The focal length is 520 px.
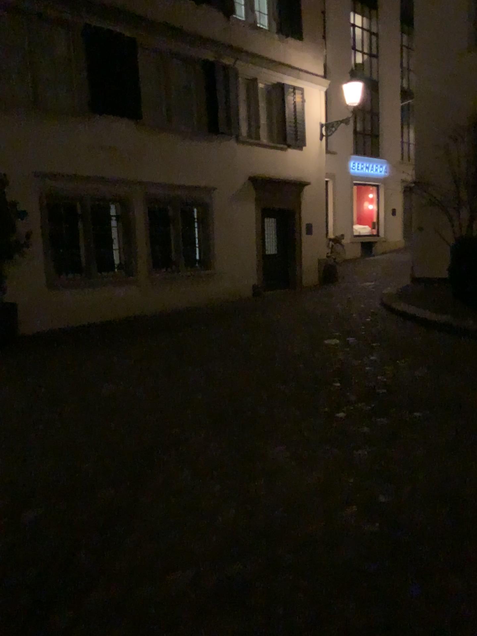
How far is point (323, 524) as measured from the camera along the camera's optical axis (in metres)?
2.41

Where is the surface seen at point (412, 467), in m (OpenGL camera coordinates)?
(0.98, -0.87, -2.91)

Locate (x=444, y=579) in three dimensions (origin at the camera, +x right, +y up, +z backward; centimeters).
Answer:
(79, -102, -199)

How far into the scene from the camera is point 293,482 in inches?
111

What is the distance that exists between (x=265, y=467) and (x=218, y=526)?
642mm

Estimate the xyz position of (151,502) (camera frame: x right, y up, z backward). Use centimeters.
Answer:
(-45, -100, -273)

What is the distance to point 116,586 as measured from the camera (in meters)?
2.09

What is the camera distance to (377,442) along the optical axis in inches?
129

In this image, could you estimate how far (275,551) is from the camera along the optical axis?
2.23m

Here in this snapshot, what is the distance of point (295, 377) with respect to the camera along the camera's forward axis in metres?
4.79

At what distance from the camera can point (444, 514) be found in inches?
95.2

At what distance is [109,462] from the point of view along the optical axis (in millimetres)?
3240

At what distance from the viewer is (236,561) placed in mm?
2180

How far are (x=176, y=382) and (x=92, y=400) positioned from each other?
2.58 ft
